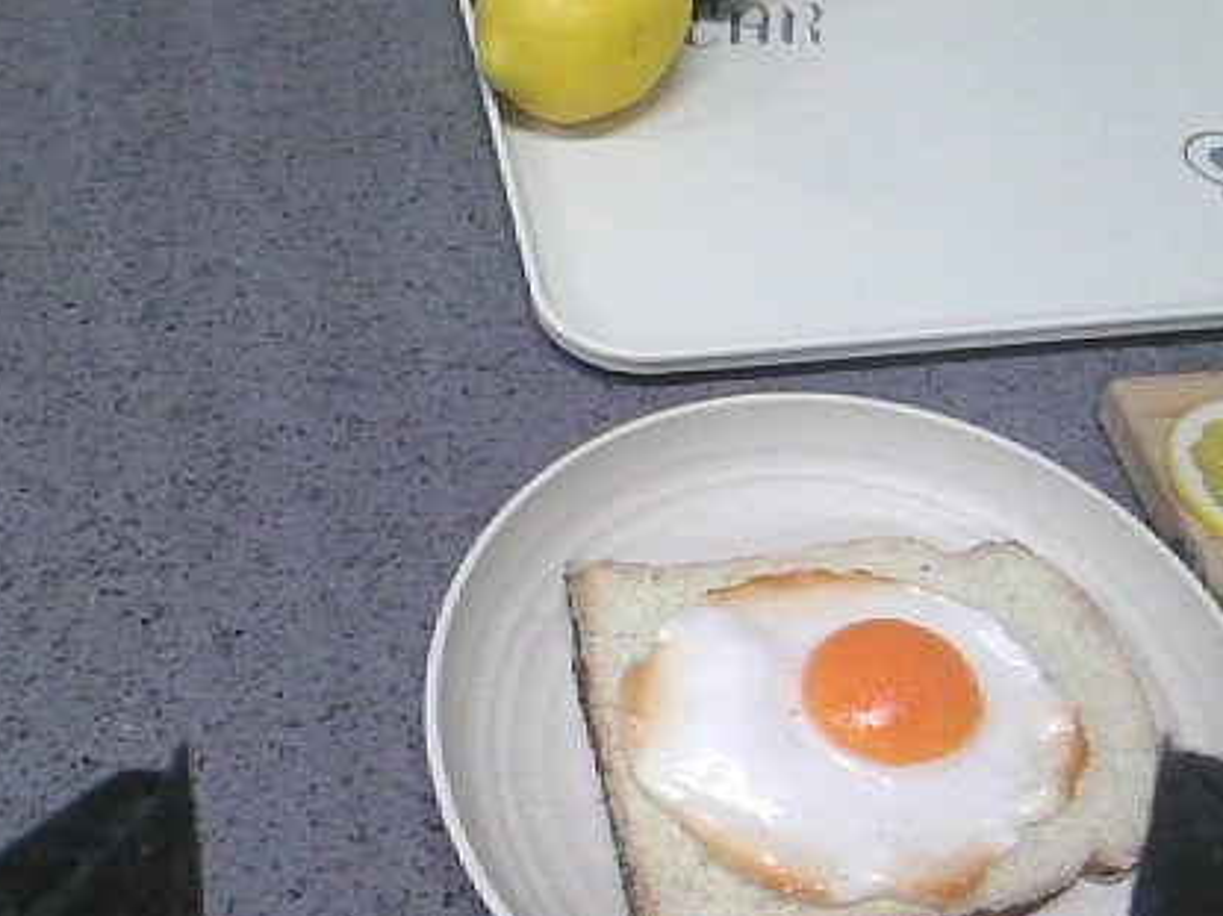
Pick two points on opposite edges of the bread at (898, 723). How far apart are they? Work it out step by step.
True size ≈ 13.3 cm
Opposite edges: (602, 783), (1134, 676)
Size in the image = √((1134 - 602)² + (783 - 676)²) = 543 px
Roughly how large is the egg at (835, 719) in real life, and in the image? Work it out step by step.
True size ≈ 8.8 cm
Opposite edges: (711, 595), (986, 870)
Size in the image = √((986 - 711)² + (870 - 595)²) = 389 px
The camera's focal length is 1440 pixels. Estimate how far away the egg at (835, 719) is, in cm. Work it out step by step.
Distance from the camera = focal length · true size / size in the image = 1440 · 8.8 / 389 = 32.6 cm
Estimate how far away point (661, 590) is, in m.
0.355
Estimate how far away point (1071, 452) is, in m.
0.432
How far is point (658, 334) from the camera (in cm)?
44.3
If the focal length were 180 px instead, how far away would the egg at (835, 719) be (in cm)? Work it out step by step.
Distance from the camera = focal length · true size / size in the image = 180 · 8.8 / 389 = 4.1 cm
